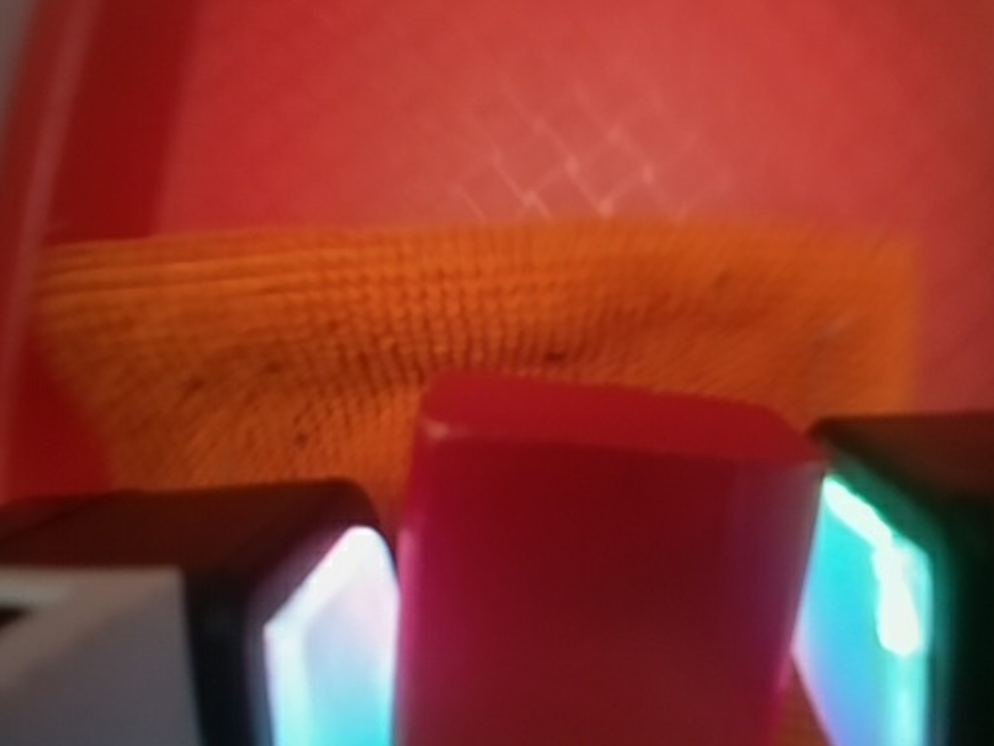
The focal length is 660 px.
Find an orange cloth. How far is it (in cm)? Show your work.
Pixel: (382, 341)
Opposite edges: (62, 386), (914, 352)
Size in pixels = sqrt((914 - 62)^2 + (386 - 352)^2) = 853 px
Physical size ≈ 12.3 cm
Depth = focal length * physical size / size in pixels = 660 * 12.3 / 853 = 9.5 cm
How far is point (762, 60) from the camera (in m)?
0.098
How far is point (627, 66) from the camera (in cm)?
9.8
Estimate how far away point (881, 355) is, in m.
0.096
